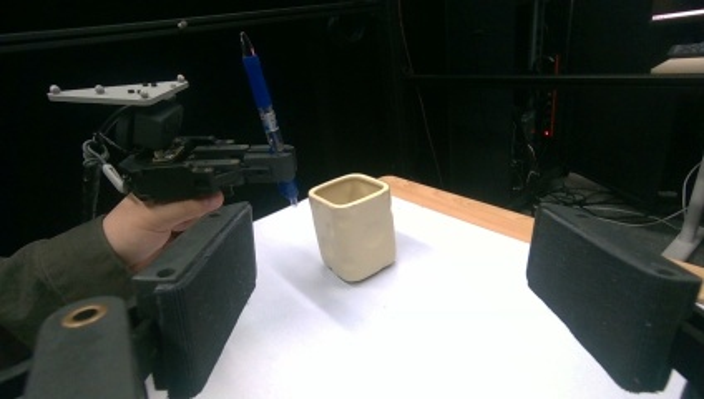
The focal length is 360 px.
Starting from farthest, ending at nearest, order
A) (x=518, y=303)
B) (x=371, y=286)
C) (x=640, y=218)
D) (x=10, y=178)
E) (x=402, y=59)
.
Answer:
(x=640, y=218) → (x=402, y=59) → (x=10, y=178) → (x=371, y=286) → (x=518, y=303)

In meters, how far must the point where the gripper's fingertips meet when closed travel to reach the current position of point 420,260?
0.369

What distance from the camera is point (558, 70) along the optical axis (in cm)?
181.2

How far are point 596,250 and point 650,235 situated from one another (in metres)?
1.829

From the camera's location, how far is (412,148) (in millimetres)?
1530

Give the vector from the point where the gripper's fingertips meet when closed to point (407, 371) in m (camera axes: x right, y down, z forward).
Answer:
(0.040, 0.146, 0.206)

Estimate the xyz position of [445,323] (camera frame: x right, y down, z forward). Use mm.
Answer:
(94, 125, 363)

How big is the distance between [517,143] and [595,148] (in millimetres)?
359

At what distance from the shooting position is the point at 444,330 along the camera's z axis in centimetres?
35.6

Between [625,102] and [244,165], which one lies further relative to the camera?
[625,102]

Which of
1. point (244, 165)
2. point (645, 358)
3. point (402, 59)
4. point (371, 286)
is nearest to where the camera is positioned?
point (645, 358)

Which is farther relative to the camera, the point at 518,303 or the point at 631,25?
the point at 631,25

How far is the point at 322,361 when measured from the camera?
34.1cm

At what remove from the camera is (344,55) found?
124.7cm

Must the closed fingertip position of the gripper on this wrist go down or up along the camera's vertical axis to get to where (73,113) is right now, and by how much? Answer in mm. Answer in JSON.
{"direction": "up", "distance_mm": 194}

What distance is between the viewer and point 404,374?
315mm

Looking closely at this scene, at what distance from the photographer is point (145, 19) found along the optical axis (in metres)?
0.847

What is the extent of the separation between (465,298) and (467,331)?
0.049 meters

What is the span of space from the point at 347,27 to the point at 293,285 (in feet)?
3.380

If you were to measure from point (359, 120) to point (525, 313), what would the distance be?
1088mm

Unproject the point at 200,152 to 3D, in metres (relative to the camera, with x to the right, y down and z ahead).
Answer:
(-0.136, -0.042, 0.322)

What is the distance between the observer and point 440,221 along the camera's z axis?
0.548m

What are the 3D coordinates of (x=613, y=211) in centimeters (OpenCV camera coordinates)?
(121.2, 5.9, 166.2)

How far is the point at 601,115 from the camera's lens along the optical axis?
163.7 centimetres

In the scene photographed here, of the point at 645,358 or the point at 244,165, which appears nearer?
the point at 645,358

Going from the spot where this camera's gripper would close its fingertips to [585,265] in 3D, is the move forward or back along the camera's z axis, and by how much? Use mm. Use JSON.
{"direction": "back", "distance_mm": 30}
